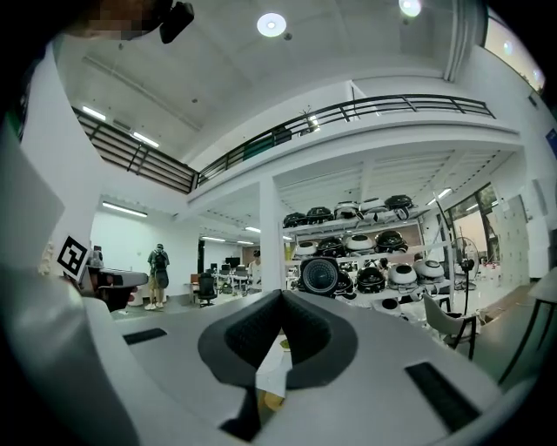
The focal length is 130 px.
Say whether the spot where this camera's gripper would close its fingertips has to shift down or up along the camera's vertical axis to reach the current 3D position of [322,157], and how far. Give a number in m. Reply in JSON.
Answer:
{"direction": "up", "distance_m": 0.958}

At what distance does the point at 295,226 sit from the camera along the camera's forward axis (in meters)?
1.652

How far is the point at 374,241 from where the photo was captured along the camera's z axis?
139.2 centimetres

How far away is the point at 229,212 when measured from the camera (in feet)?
12.449

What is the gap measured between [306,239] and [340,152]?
1.465m

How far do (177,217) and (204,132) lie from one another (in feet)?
9.779

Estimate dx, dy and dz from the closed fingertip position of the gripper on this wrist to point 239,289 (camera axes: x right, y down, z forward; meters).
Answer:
(-2.126, 3.135, 6.055)

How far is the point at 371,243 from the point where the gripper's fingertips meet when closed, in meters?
1.527

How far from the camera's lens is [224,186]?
91.39 inches

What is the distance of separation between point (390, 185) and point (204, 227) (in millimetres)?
6596

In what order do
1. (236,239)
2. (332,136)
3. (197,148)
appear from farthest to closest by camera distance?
(236,239)
(197,148)
(332,136)

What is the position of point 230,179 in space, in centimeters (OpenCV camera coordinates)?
(-94.6, -88.1, 224.5)

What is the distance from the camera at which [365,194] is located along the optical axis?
8.673 ft

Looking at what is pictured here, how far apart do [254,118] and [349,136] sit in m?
3.192

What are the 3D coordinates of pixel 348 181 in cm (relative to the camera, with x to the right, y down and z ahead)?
(138.2, -93.8, 247.3)

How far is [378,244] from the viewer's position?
1306 millimetres

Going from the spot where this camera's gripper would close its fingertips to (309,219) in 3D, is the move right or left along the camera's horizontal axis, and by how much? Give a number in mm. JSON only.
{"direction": "right", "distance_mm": 339}

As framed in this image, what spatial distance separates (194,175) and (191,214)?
1205mm

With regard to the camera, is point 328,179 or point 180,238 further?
point 180,238

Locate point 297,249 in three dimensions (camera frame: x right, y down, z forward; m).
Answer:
(0.199, 0.291, 1.666)

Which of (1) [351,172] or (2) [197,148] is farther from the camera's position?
(2) [197,148]

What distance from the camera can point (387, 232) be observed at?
1.261 metres

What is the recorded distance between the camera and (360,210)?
138.1cm

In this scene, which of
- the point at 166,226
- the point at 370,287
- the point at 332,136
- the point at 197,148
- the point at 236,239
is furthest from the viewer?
the point at 236,239

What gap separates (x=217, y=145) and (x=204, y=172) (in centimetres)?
146.3

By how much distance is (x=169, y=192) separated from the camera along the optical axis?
2.558 m

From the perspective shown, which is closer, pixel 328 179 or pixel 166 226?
pixel 328 179
